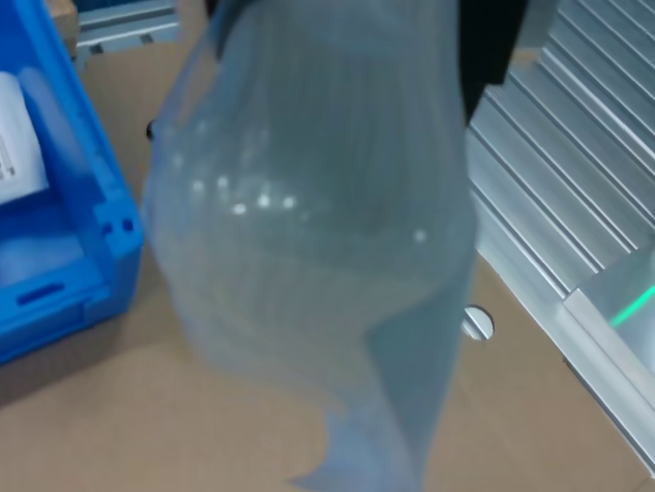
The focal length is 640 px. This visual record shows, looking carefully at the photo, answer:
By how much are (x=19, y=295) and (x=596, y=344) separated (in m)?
0.35

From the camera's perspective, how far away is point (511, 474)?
14.34 inches

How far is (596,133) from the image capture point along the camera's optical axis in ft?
1.82

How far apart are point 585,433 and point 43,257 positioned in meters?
0.34

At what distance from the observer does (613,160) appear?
539 millimetres

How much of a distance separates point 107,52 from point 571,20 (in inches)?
17.53

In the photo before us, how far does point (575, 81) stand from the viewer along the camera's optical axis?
59.0 centimetres

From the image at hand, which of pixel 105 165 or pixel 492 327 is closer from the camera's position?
pixel 105 165

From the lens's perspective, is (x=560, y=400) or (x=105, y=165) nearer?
(x=105, y=165)

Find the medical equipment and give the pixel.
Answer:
[316,236]

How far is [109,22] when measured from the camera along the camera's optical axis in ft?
1.67

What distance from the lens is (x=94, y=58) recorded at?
0.48 meters

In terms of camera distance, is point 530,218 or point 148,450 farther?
point 530,218

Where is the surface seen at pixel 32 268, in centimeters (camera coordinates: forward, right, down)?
(36.8, -16.8, 1.3)

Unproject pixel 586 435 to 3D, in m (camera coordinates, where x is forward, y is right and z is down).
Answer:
(0.388, 0.156, 0.114)

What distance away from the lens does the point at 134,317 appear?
36.9 centimetres

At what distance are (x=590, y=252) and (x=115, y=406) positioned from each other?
13.55 inches

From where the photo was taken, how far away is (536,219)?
1.587 ft
